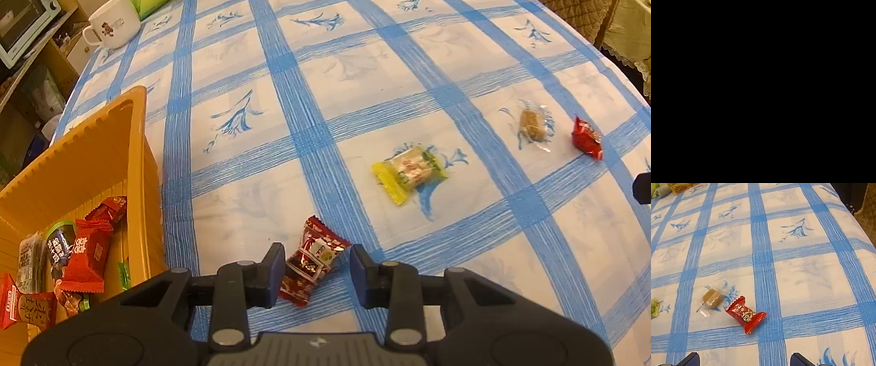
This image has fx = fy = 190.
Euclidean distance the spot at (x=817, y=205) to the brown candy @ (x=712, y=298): 257 mm
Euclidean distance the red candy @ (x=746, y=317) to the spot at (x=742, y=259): 106 mm
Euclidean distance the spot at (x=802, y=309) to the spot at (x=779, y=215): 195 mm
